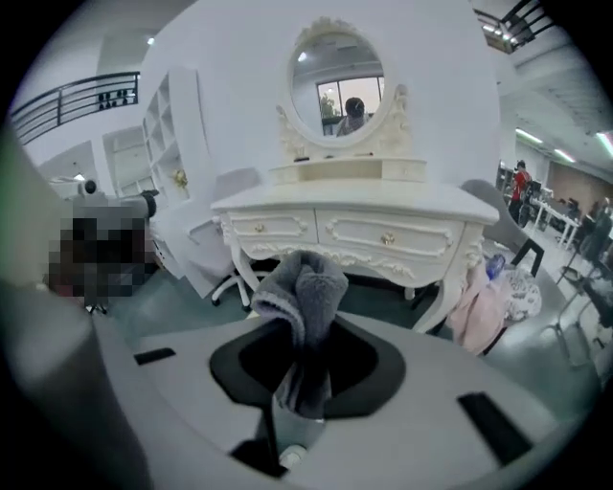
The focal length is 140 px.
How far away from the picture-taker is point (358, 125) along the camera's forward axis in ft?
1.772

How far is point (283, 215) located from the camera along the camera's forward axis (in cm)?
44.4

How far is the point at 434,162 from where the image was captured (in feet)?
1.528

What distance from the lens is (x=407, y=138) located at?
46.5 centimetres

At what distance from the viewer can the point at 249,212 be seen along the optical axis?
474mm

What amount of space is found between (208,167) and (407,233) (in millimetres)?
1405

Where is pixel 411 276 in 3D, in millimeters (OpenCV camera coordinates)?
(284, 100, 350)

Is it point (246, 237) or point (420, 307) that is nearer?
point (246, 237)

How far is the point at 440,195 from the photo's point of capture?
11.85 inches

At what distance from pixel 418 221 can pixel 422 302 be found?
85.5 centimetres

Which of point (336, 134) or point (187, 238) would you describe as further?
point (187, 238)

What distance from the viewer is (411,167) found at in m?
0.436

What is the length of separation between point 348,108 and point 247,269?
37.53 inches

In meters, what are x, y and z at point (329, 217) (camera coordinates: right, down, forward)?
(0.053, -0.063, 0.393)

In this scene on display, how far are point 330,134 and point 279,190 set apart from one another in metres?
0.398

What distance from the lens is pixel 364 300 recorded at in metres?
0.906

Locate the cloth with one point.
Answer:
(299, 287)

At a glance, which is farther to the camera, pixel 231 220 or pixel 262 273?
pixel 262 273
